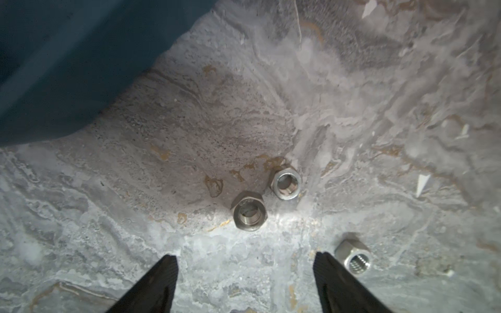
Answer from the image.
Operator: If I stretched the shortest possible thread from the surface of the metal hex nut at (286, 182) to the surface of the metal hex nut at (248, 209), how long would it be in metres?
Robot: 0.01
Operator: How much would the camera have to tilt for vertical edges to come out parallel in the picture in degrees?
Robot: 79
